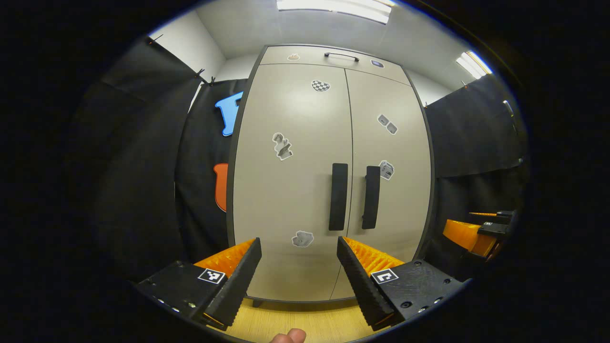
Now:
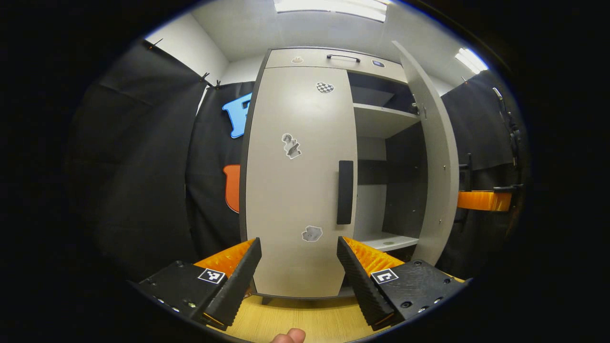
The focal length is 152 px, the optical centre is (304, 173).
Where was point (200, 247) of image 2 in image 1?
[190, 248]
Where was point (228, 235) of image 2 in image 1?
[217, 235]
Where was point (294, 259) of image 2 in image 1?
[283, 264]
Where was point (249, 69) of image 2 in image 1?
[245, 66]
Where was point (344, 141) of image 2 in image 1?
[338, 142]
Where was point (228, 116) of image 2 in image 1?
[220, 114]
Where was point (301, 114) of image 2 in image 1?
[295, 112]
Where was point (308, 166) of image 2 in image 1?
[299, 168]
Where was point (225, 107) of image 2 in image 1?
[218, 104]
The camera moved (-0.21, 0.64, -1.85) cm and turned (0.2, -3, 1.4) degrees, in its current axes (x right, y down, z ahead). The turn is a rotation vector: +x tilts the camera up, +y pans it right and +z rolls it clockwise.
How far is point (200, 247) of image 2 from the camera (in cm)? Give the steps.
Match in image 1: (190, 248)
Lens distortion: too large to triangulate
Depth ≈ 69.2 cm
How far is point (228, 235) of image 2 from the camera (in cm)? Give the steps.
Match in image 1: (217, 235)
Lens distortion: too large to triangulate
Depth ≈ 71.6 cm
